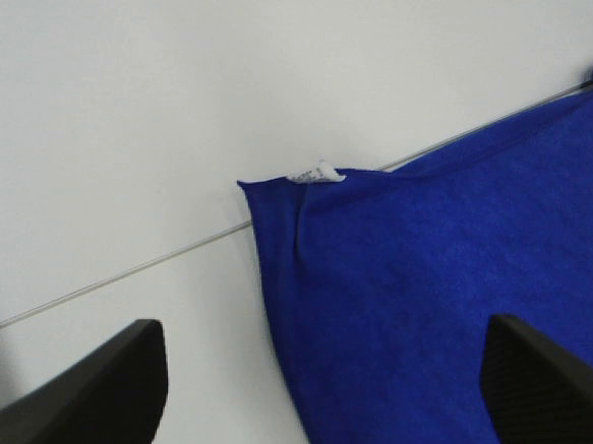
1. Please find the distance between the royal-blue towel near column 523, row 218 and the gripper's fingertips.
~28.7 cm
2. Approach-axis distance from fingertips to the small white tag, please.
~23.4 cm
3. How big is the sideways gap from the hand to the small white tag, and which way?
Right by 0.4 cm
